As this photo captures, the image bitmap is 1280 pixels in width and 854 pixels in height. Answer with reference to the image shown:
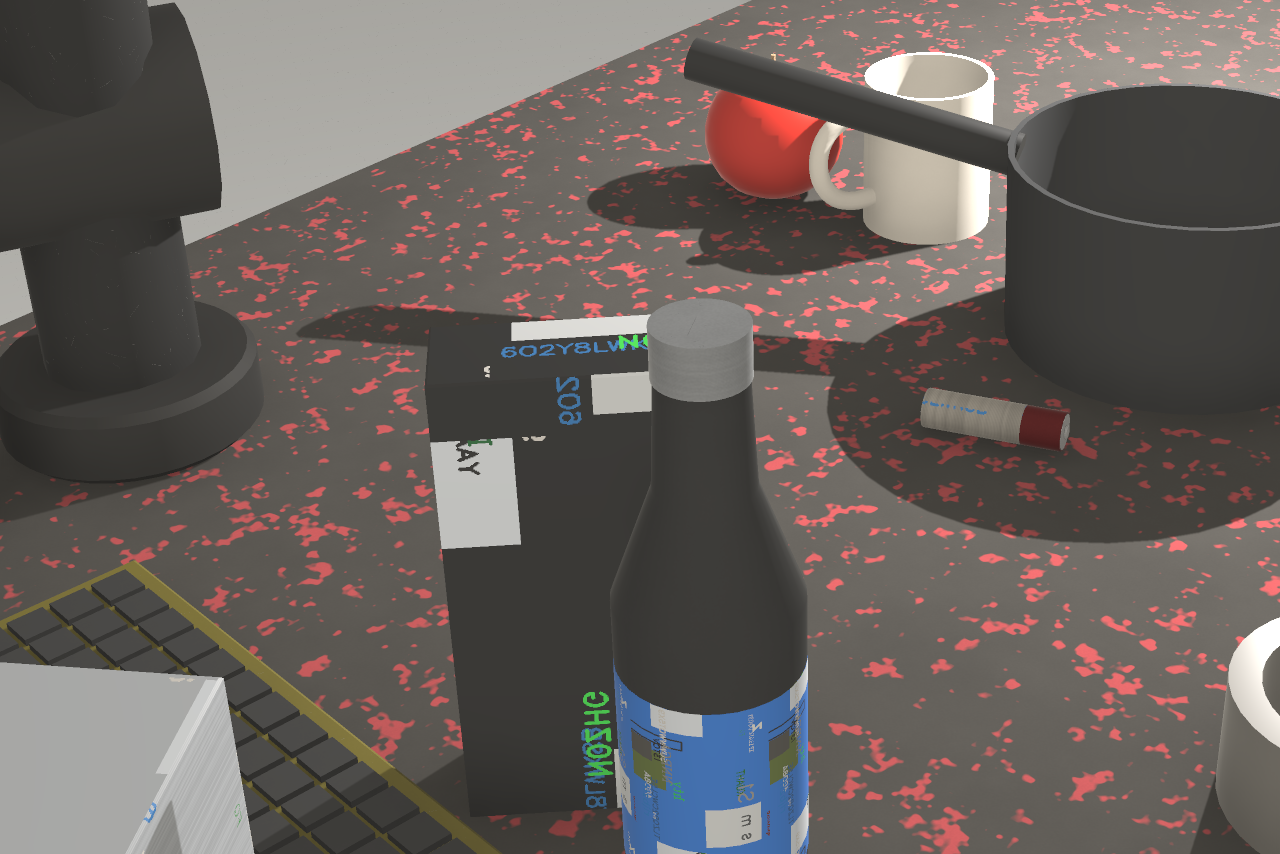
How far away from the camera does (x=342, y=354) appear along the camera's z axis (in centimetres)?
109.1

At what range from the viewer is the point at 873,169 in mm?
1167

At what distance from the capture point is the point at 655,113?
1339 millimetres

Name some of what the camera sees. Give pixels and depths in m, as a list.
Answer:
- box [537, 546]: 0.729 m
- bottle [709, 614]: 0.636 m

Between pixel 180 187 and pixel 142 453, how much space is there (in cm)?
12.3

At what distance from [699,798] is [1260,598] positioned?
1.050ft

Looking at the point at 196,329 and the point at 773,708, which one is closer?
the point at 773,708

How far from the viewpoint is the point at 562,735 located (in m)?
0.770

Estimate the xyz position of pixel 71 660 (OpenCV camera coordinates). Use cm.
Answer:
(-22.1, 9.1, 85.2)

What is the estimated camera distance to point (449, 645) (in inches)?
34.57

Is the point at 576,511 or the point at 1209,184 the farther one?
the point at 1209,184

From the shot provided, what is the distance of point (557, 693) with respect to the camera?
0.760m

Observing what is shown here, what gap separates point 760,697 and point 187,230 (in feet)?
9.383

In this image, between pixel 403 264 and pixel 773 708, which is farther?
pixel 403 264

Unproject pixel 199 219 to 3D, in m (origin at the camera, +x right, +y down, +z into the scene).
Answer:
(-0.689, -0.325, 3.420)

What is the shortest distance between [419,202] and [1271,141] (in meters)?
0.466

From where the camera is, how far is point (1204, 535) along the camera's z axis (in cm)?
92.3

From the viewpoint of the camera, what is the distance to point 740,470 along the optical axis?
2.058 feet
